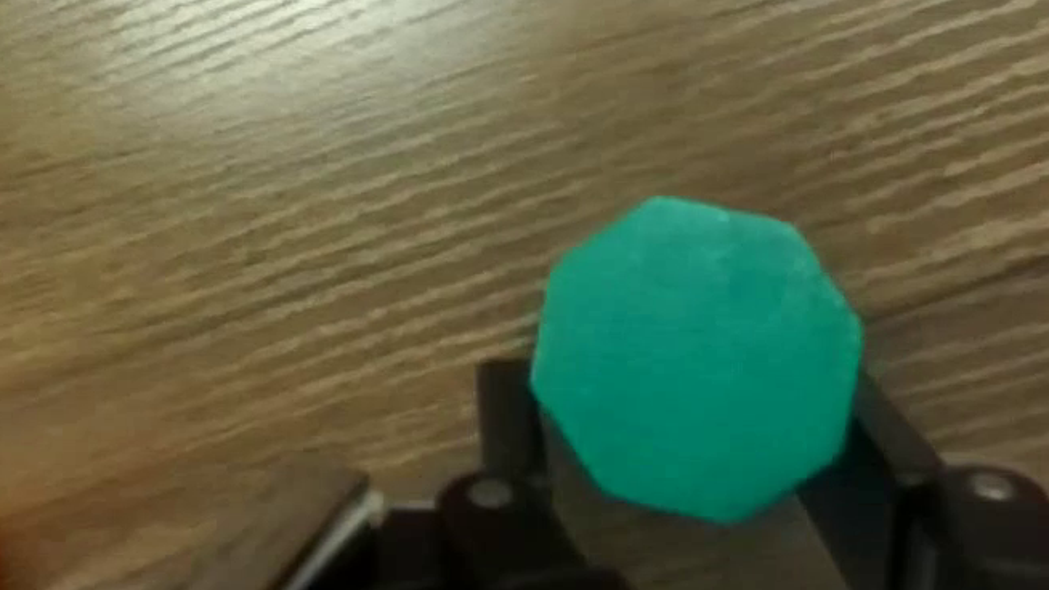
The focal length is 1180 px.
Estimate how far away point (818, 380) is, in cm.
14.6
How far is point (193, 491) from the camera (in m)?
0.20
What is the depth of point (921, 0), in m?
0.18
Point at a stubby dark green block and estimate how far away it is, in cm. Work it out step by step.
Position in the image: (698, 332)
Endpoints: (542, 328), (853, 392)
Apparent span = √((853 − 542)² + (392 − 328)²) = 318 px
Physical span ≈ 3.9 cm
Distance from the camera = focal length × physical span / apparent span = 1180 × 3.9 / 318 = 14.5 cm
